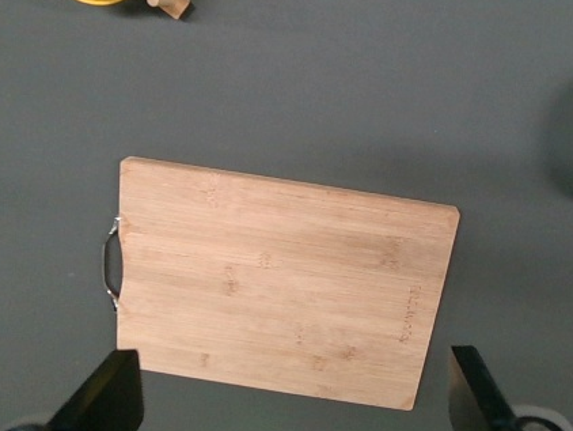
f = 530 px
[INFO] deeper of point 428,347 and point 261,52: point 428,347
[INFO] point 21,261 depth (cm): 59
[INFO] point 538,306 z-depth (cm): 53
[INFO] closer: point 403,49 or point 494,303: point 403,49
[INFO] depth reading for point 204,225 (cm): 53
